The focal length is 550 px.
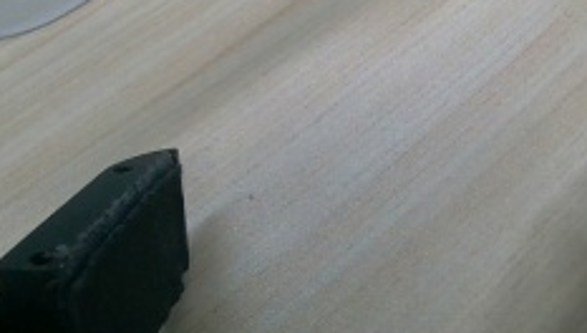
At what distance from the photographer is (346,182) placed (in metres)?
0.114

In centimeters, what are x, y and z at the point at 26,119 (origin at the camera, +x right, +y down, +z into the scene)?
(-5.9, -1.1, 12.9)

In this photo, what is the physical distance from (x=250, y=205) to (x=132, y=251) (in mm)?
40

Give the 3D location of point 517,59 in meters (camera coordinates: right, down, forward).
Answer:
(0.053, -0.025, 0.123)

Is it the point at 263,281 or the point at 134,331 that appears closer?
the point at 134,331

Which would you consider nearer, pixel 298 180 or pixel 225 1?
pixel 298 180

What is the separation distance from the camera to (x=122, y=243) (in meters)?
0.074

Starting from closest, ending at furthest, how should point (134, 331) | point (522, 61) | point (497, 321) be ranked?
point (134, 331) < point (497, 321) < point (522, 61)

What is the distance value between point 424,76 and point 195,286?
0.220 ft

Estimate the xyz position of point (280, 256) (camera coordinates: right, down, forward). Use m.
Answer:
(-0.002, 0.018, 0.109)

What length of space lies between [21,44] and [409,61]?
0.093m

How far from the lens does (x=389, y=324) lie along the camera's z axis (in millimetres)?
102

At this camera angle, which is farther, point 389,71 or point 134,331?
point 389,71

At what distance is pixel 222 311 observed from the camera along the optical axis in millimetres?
106

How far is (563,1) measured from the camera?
0.129m

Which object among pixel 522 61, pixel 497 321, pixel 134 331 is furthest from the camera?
pixel 522 61

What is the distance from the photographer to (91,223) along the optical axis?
0.072 meters

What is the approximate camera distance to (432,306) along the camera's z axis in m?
0.102

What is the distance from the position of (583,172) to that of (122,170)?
0.295 ft

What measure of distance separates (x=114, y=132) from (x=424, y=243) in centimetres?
7.1

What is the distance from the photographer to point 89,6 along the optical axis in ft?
0.466

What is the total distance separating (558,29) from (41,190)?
123 mm

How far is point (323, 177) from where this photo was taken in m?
0.115
